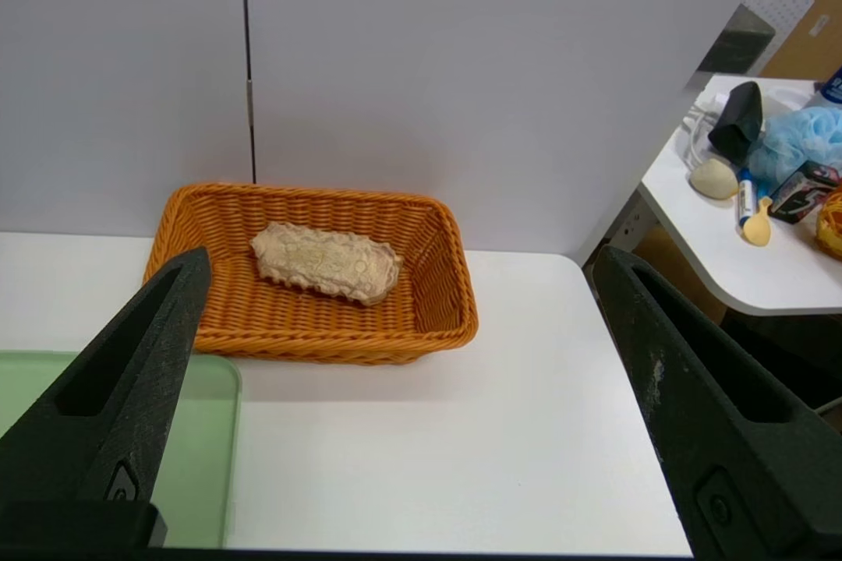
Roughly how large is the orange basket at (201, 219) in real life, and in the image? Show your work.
Actual span ≈ 29.8 cm
Edge pixels: (147, 265), (470, 284)
Span in pixels = √((470 - 147)² + (284 - 265)²) = 324 px
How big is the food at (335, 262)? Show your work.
Actual span ≈ 15.8 cm
Edge pixels: (250, 242), (397, 278)
Span in pixels = √((397 - 250)² + (278 - 242)²) = 151 px
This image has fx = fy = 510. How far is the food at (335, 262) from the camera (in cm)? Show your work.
Depth = focal length × actual span / span in pixels = 510 × 15.8 / 151 = 53.4 cm
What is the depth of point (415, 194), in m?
0.560
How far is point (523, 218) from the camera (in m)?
0.598
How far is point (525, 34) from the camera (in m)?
0.430
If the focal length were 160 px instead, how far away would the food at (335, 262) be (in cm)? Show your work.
Depth = focal length × actual span / span in pixels = 160 × 15.8 / 151 = 16.7 cm
